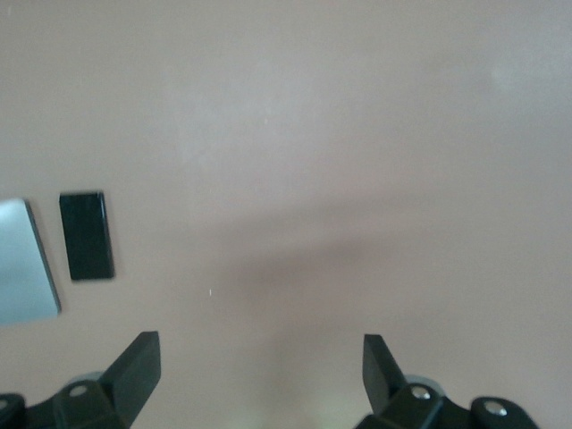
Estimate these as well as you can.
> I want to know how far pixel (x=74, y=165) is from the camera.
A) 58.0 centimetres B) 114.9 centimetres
A
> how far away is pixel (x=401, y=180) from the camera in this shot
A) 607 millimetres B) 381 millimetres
A
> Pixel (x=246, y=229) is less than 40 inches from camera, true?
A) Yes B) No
A
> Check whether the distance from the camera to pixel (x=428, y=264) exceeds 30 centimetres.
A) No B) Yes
B
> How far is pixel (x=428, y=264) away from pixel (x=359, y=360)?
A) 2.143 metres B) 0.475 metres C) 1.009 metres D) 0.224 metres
D
